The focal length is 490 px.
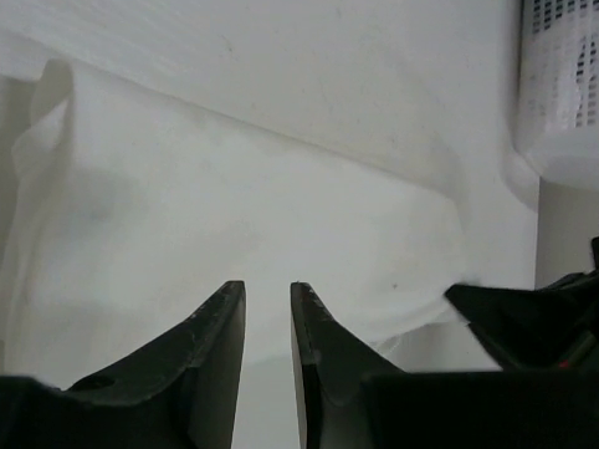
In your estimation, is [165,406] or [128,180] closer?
[165,406]

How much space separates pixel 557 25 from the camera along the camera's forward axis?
617 millimetres

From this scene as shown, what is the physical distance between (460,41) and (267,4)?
293 millimetres

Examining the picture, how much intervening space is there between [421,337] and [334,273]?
15.9 cm

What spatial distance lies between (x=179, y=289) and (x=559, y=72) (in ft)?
1.91

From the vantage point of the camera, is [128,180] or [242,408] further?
[242,408]

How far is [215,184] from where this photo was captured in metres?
0.23

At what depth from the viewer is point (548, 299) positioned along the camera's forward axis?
36.2 centimetres

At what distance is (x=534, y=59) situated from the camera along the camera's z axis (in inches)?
24.96

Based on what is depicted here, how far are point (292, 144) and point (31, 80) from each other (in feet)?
0.46

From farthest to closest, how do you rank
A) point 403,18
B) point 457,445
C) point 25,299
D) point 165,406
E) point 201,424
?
point 403,18 → point 25,299 → point 201,424 → point 165,406 → point 457,445

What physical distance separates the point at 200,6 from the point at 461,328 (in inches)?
15.81

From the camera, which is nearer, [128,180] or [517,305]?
[128,180]

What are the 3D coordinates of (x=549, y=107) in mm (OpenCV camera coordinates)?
(308, -143, 608)

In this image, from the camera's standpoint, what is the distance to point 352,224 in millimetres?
316

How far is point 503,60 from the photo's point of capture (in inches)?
23.73

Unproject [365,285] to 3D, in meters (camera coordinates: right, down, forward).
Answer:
(0.044, 0.041, 0.325)

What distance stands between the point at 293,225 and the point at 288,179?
2.6 cm

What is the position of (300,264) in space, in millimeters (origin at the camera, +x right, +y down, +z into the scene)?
(0, 23, 274)

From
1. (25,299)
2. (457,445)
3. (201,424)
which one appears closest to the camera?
(457,445)

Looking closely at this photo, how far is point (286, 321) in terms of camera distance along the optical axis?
0.876 feet

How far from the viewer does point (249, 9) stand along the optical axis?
249 millimetres

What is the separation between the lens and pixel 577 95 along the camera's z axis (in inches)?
23.02
